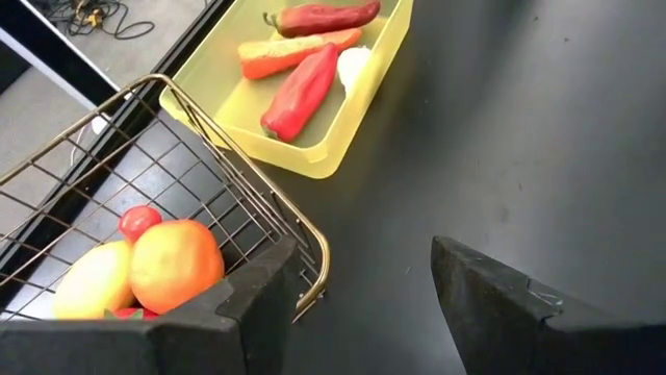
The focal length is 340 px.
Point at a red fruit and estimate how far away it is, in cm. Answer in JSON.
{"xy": [142, 217], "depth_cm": 29.0}
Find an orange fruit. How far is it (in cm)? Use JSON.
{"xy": [177, 269], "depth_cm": 24.8}
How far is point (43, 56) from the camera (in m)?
1.35
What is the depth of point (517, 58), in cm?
35.5
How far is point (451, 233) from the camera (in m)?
0.29
